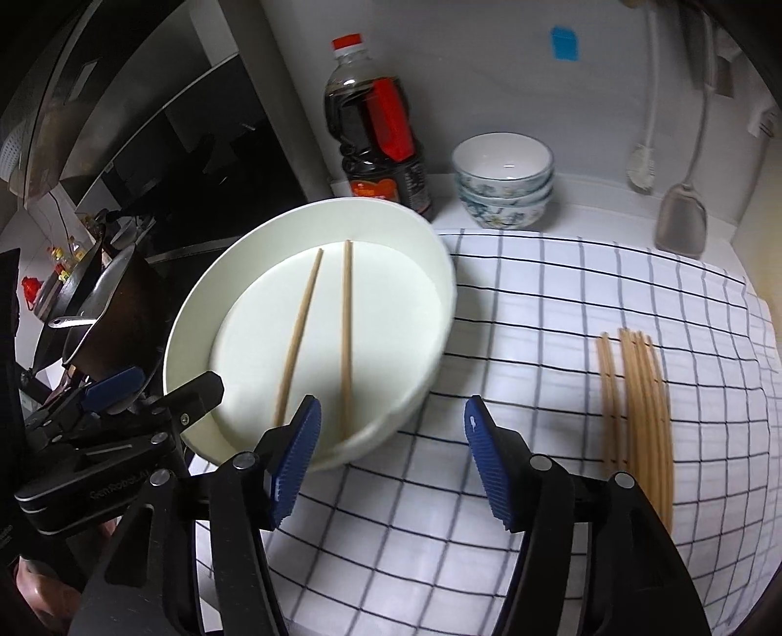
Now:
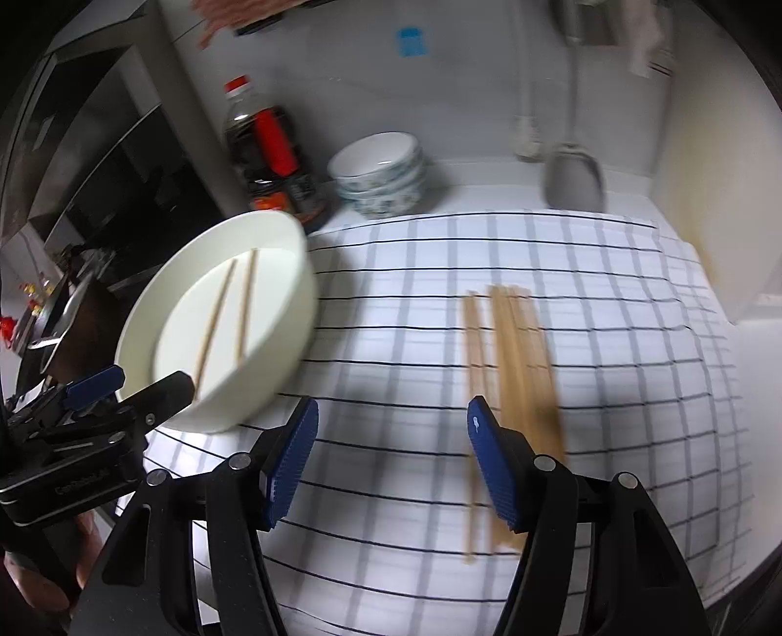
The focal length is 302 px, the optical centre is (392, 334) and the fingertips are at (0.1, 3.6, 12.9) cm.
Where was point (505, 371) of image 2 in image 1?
[634, 423]
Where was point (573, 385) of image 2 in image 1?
[682, 440]
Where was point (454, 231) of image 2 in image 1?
[582, 260]
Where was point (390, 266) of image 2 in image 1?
[519, 289]
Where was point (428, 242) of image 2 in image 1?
[557, 268]
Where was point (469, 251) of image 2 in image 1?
[598, 285]
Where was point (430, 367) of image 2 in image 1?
[570, 414]
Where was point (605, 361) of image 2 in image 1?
[704, 418]
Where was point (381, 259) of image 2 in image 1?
[508, 279]
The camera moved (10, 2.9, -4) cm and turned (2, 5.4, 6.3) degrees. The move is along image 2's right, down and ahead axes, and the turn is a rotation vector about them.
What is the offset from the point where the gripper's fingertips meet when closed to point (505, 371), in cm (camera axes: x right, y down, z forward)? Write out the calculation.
Same point in image 1: (634, 423)
Lens distortion: too large to triangulate
Depth by eye ≈ 24.5 cm
Right of the camera ≈ 9.7 cm
Down from the camera ≈ 3.2 cm
From the fingertips = (right, down, depth) - fingertips = (9.7, 3.2, 24.5) - (0.1, 3.6, 12.9) = (9.6, -0.4, 11.6) cm
Between the fingers? no
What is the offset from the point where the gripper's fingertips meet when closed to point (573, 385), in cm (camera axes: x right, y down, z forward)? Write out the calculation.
Same point in image 1: (682, 440)
Lens distortion: too large to triangulate
Depth by eye ≈ 22.5 cm
Right of the camera ≈ 15.7 cm
Down from the camera ≈ 4.5 cm
From the fingertips = (right, down, depth) - fingertips = (15.7, 4.5, 22.5) - (0.1, 3.6, 12.9) = (15.6, 0.9, 9.6) cm
Between the fingers? no
